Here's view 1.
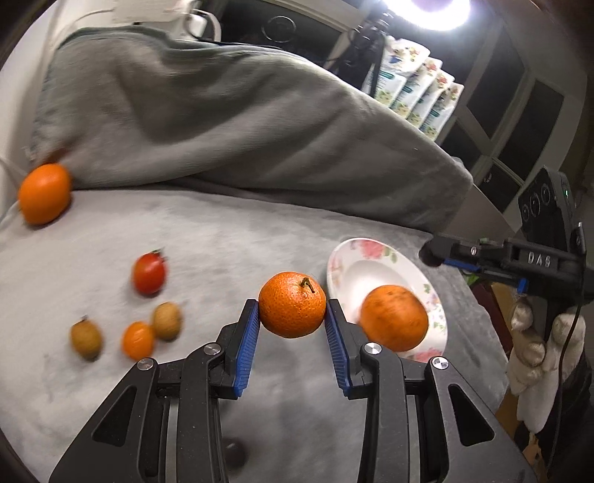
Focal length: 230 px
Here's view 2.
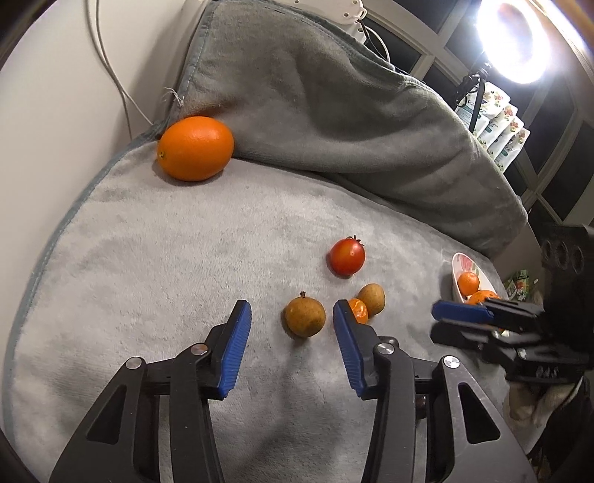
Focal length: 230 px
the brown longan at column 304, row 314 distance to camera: 13.7 centimeters
